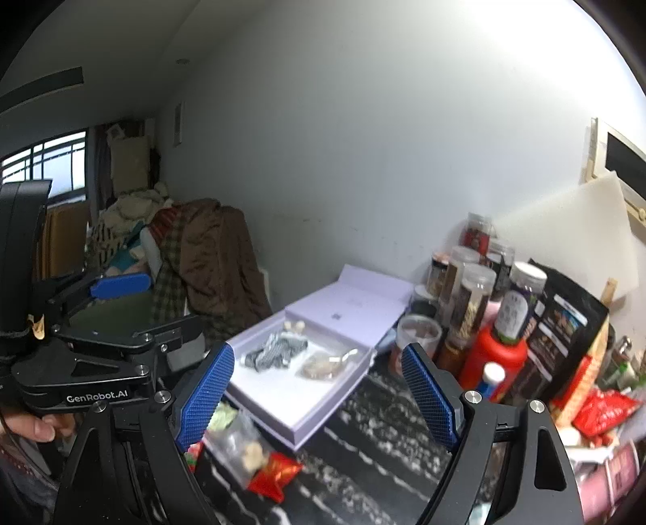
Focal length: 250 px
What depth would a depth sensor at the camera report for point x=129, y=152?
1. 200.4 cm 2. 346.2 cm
1

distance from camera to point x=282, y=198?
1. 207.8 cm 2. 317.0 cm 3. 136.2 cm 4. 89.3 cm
4

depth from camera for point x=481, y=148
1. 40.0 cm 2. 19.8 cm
1

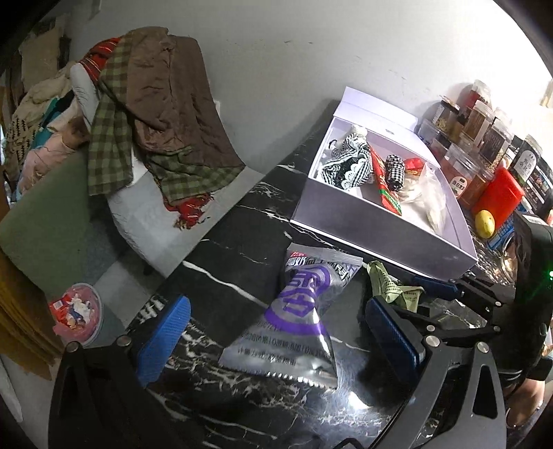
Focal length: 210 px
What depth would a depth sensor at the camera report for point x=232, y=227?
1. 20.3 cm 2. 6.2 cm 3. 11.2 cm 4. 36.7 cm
1

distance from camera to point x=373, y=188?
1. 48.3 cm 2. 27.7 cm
2

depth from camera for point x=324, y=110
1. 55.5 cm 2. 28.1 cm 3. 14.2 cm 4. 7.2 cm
1

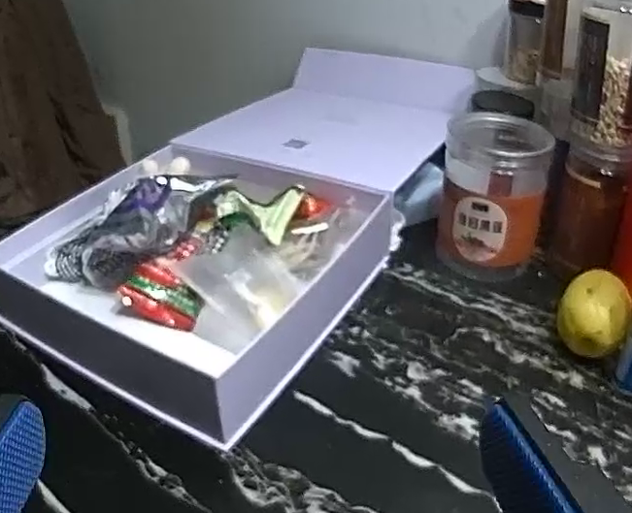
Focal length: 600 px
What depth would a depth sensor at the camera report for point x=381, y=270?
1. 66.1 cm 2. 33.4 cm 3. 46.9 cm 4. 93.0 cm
3

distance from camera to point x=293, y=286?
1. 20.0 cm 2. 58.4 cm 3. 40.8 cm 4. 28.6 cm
3

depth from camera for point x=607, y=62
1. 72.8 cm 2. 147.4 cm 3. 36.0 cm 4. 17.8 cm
3

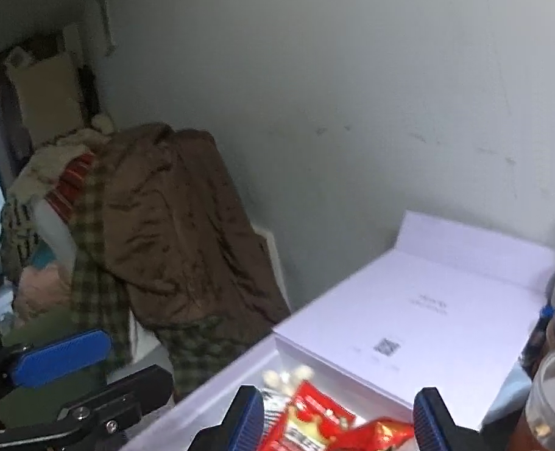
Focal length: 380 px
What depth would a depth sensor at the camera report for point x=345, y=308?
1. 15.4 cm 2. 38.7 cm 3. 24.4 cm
2

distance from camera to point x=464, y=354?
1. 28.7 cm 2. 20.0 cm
1

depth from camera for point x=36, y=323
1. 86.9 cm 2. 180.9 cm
1

